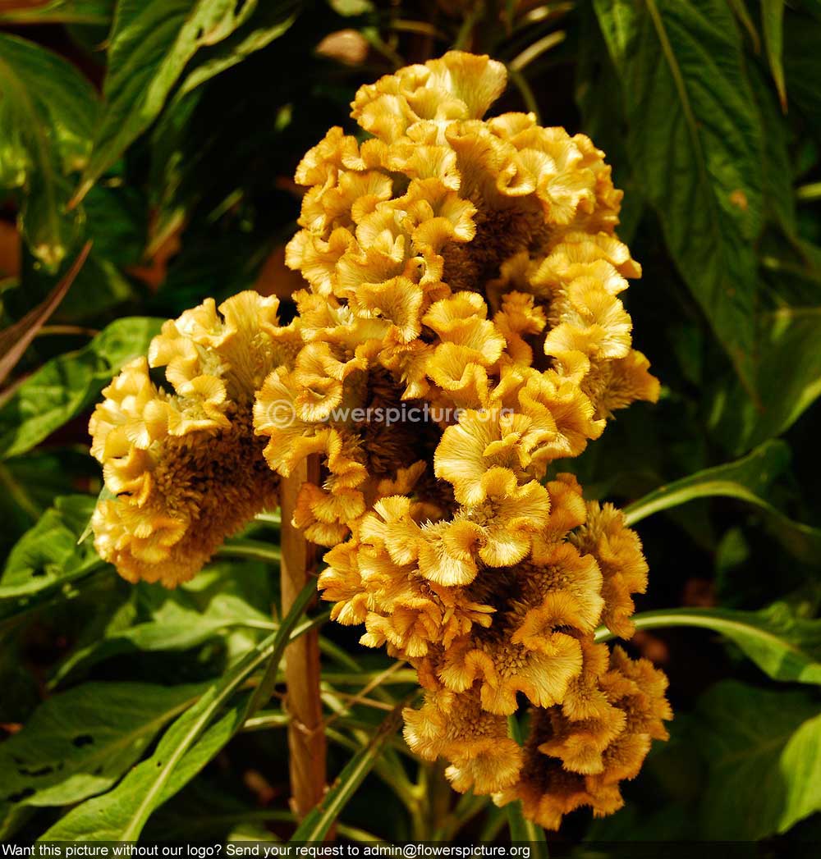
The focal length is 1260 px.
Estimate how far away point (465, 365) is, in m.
0.288
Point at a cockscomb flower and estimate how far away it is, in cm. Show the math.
Position in the image: (428, 431)
Endpoints: (362, 88), (530, 815)
Apparent size = √((530 − 362)² + (815 − 88)²) = 746 px
True size ≈ 17.8 cm
Distance = focal length × true size / apparent size = 1260 × 17.8 / 746 = 30.1 cm
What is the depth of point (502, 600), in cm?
29.3
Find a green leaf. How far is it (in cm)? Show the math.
Position in the image: (176, 749)
Endpoints: (86, 839), (313, 584)
Apparent size = √((313 − 86)² + (839 − 584)²) = 341 px
True size ≈ 9.6 cm
Distance = focal length × true size / apparent size = 1260 × 9.6 / 341 = 35.5 cm
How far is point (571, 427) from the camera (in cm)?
29.4
